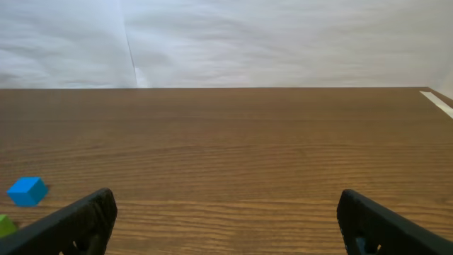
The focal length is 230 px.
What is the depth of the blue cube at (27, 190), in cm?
29.7
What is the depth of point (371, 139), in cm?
43.1
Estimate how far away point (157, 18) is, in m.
0.54
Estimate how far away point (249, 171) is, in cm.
36.1
